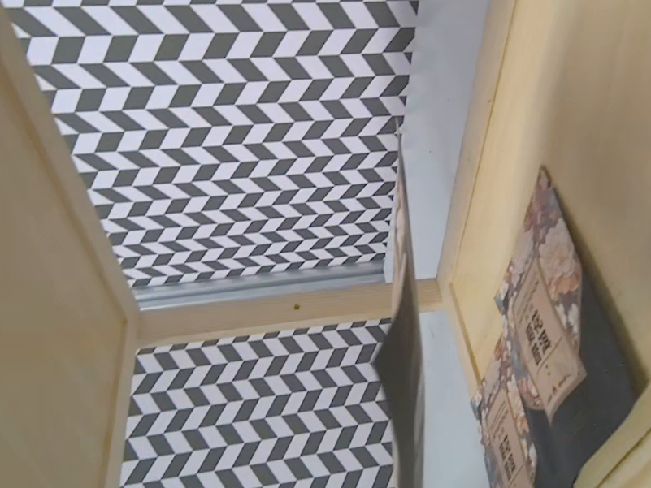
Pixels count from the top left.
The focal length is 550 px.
<question>quick check: pixel <253, 223> or pixel <2, 397> closer to cam? Tell me briefly.</question>
<answer>Between pixel <253, 223> and pixel <2, 397>, the one closer to the camera is pixel <2, 397>.</answer>
<question>I'm wondering how far pixel <251, 486> is from pixel <253, 223>. No need to be exact. Tell me briefly.</question>
<answer>The distance separating pixel <253, 223> and pixel <251, 486> is roughly 11 inches.</answer>
<question>distance camera pixel <275, 264>
No need to be exact. Tell me briefly.</question>
<answer>The distance between the lens and pixel <275, 264> is 30 inches.</answer>
<question>What is the true 3D distance from pixel <625, 5> to pixel <488, 66>? No need to be exact. Tell me briefly.</question>
<answer>A string stretched from pixel <625, 5> to pixel <488, 66> would measure 3 inches.</answer>
<question>Determine whether pixel <625, 5> or pixel <251, 486> is closer to the camera. Tell me briefly.</question>
<answer>Of the two, pixel <625, 5> and pixel <251, 486>, the one nearest the camera is pixel <625, 5>.</answer>
<question>So how far away from us is pixel <205, 393> in this picture? No need to be exact. Tell me briefly.</question>
<answer>Relative to the camera, pixel <205, 393> sits at a depth of 27 inches.</answer>
<question>Check whether the distance from the camera to pixel <488, 66> is below 7 inches.</question>
<answer>no</answer>
